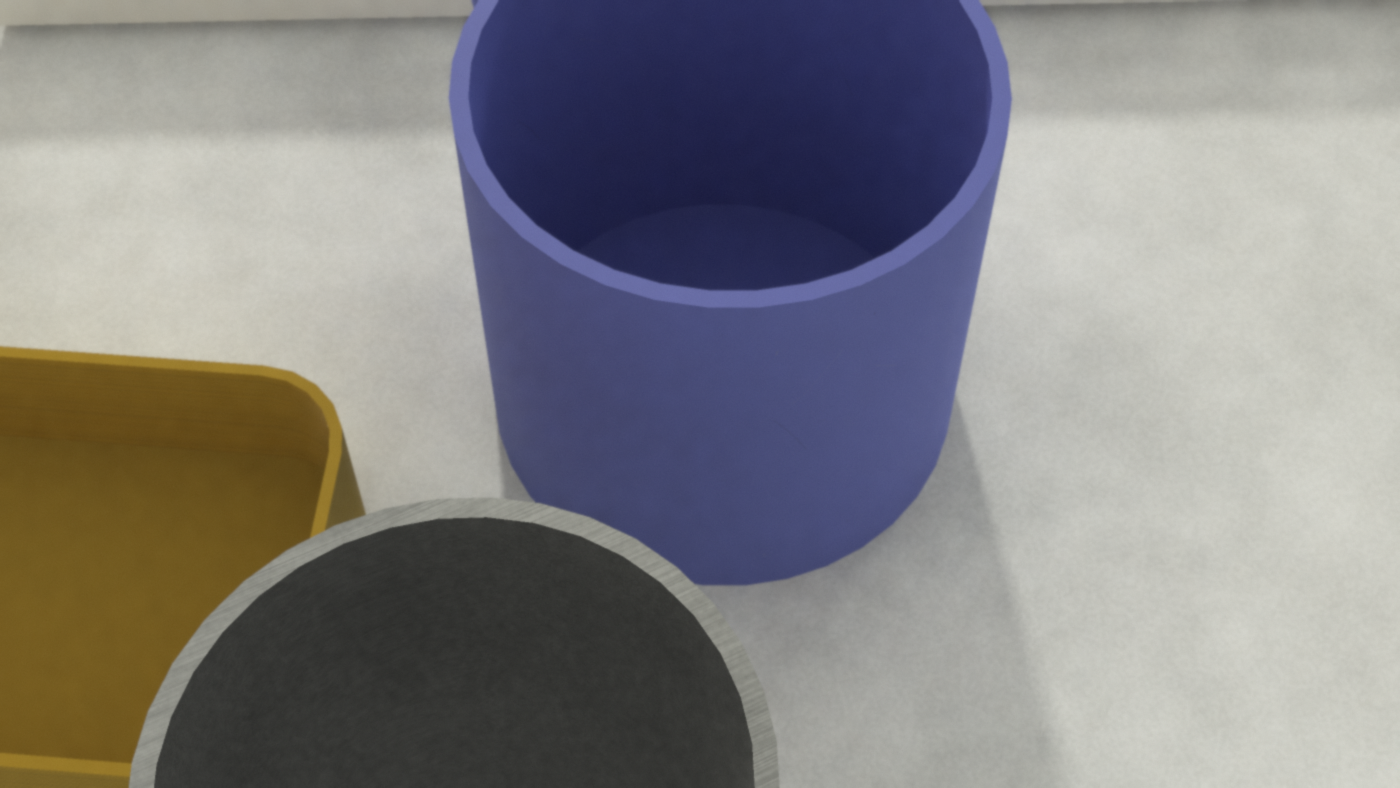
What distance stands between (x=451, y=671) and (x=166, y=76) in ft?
0.615

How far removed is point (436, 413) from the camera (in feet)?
1.219

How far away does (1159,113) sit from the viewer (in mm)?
413

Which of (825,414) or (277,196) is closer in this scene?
(825,414)

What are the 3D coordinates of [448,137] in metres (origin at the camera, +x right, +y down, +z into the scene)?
(-0.052, -0.053, 0.409)

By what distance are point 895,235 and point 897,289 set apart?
8.7 cm

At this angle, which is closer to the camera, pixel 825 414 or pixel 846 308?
pixel 846 308

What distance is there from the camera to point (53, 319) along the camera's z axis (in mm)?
383

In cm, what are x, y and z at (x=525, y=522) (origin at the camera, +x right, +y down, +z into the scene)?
(-2.3, 1.7, 25.8)

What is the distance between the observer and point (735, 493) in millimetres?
325

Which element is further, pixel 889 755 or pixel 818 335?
pixel 889 755

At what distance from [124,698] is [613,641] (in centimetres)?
11.0

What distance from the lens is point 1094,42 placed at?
42.4 centimetres

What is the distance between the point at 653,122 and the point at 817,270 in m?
0.044

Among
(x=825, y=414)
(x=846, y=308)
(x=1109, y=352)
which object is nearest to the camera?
(x=846, y=308)

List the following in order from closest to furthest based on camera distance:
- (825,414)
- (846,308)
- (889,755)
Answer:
(846,308) → (825,414) → (889,755)

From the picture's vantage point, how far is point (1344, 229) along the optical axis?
1.301 feet

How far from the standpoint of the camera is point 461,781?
0.307 m

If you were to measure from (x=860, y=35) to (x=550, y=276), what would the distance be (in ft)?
0.281

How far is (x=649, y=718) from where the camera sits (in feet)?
0.909

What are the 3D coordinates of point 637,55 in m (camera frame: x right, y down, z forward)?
(-0.011, -0.060, 0.354)

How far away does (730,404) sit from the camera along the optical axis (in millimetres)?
302
